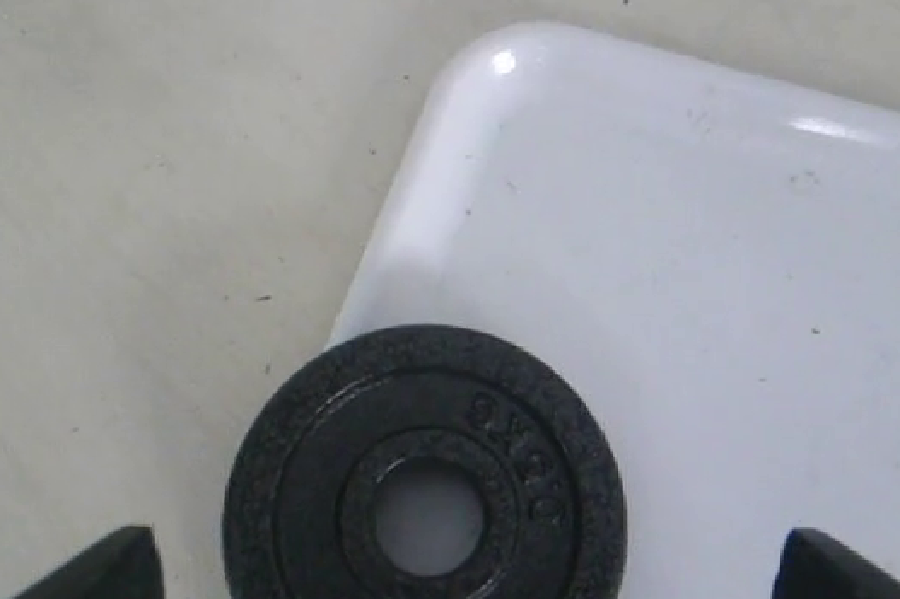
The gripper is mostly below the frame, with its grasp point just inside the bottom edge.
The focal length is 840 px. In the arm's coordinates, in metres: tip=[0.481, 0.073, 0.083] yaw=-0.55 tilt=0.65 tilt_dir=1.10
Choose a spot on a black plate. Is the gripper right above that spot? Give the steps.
Black plate: pixel (301, 552)
Going straight down, the gripper lands at: (485, 594)
Offset right in the image ≈ -0.041 m
Offset up in the image ≈ 0.009 m
Image right, in the arm's axes = (cos(yaw), sin(yaw)) = (cos(-0.55), sin(-0.55)) = (0.853, -0.523)
Image up, in the arm's axes = (-sin(yaw), cos(yaw)) = (0.523, 0.853)
Move = offset right × image right + offset up × image up = -0.041 × (0.853, -0.523) + 0.009 × (0.523, 0.853) = (-0.030, 0.029) m
New position = tip + move = (0.481, 0.073) + (-0.030, 0.029) = (0.451, 0.102) m
Length of the move = √((-0.030)² + 0.029²) = 0.042 m
Lined up (within 0.02 m)? 0.042 ≥ 0.02, so no
